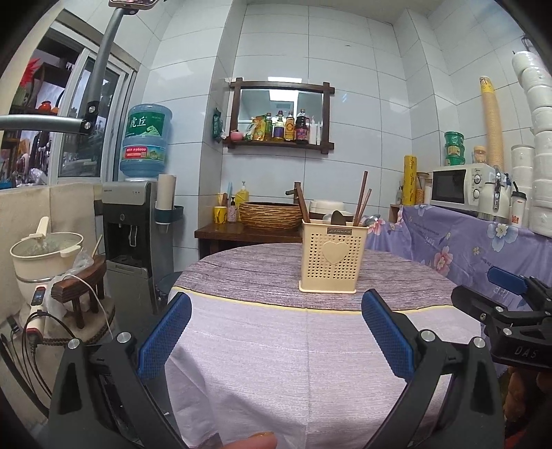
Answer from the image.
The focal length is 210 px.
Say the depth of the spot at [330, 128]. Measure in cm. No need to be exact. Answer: Approximately 139 cm
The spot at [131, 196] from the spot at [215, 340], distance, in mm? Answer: Approximately 850 mm
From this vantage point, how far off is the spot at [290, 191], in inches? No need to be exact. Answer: Approximately 53 in
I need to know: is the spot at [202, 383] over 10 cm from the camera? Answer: Yes
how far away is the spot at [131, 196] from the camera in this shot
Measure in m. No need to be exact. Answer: Approximately 0.80 m
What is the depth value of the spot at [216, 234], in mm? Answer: Approximately 1063 mm
